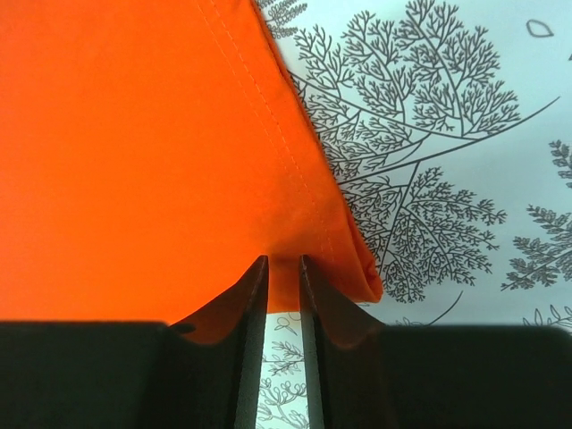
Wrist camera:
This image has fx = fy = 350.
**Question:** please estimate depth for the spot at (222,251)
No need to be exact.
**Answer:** 7 in

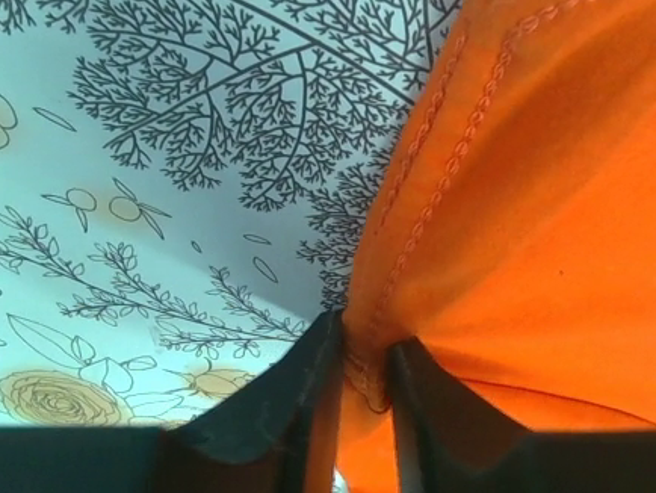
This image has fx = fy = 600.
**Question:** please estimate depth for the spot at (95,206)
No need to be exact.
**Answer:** 5 in

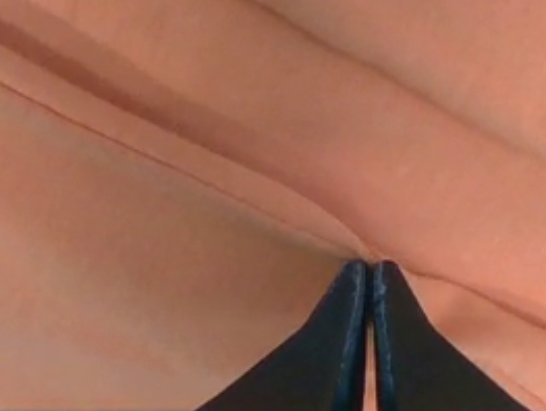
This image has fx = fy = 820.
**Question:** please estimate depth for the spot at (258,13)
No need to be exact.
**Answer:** 6 in

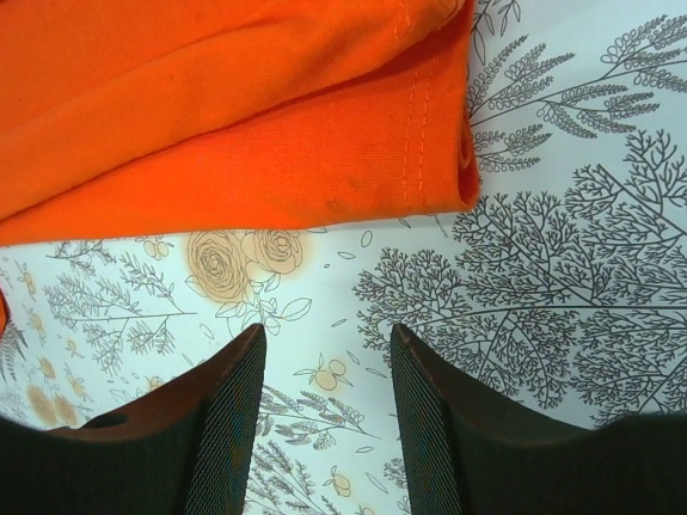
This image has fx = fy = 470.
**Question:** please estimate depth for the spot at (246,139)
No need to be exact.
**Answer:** 7 in

